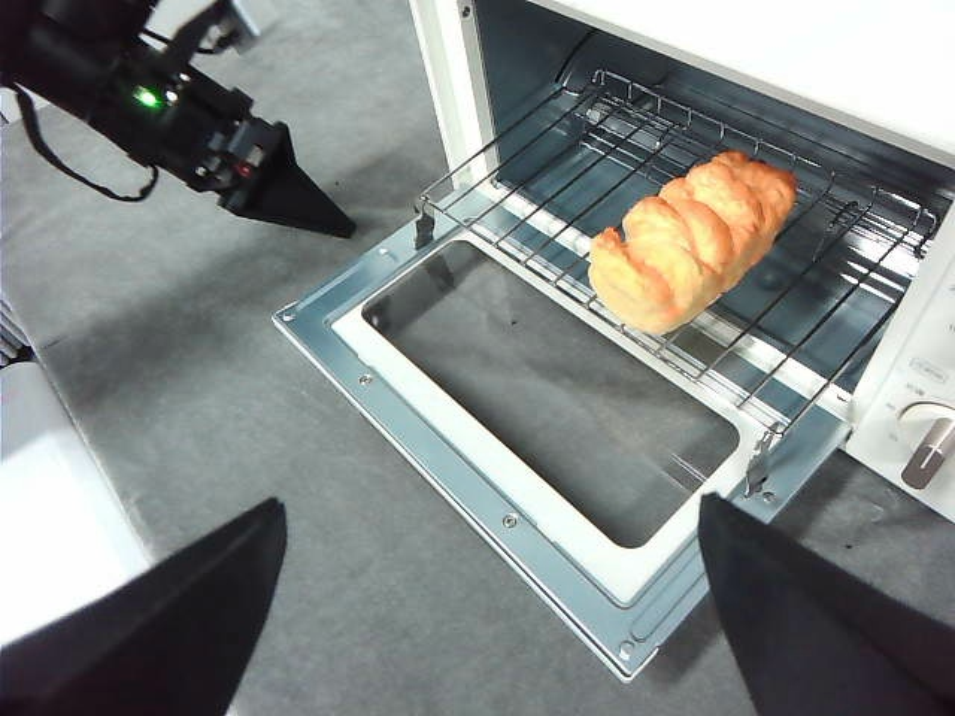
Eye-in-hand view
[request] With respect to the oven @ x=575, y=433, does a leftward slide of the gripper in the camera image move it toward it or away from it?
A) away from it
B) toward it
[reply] A)
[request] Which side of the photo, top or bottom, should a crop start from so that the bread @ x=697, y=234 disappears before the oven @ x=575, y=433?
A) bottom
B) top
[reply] B)
